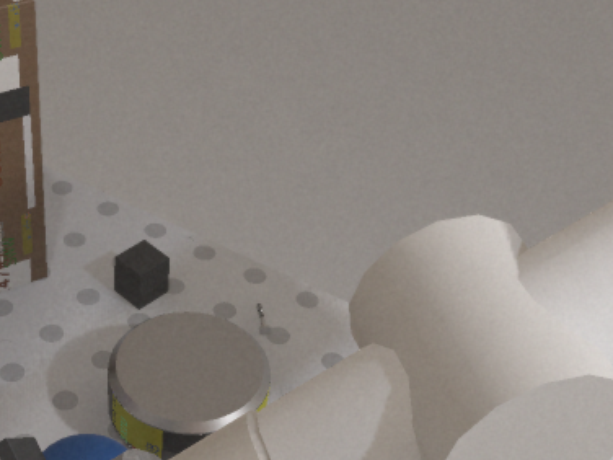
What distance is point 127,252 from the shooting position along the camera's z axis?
693 millimetres

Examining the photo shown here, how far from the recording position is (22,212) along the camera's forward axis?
2.185 feet

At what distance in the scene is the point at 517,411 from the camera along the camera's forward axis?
0.344m

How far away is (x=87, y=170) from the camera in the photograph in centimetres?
211.6

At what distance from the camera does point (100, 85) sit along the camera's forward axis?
231.1 centimetres

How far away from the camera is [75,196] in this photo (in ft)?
2.516

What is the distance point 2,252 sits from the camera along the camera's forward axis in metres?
0.676

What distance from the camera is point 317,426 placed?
37.1 cm
